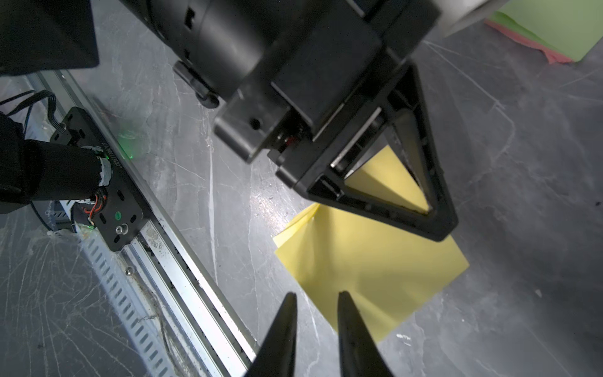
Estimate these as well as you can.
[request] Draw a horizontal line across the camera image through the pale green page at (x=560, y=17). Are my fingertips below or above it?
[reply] Below.
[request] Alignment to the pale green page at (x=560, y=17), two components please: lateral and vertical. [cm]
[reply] Right: 19.8 cm, up: 12.4 cm.
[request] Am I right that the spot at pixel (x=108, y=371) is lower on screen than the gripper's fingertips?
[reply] Yep.
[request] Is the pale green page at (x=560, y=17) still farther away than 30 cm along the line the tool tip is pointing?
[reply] Nope.
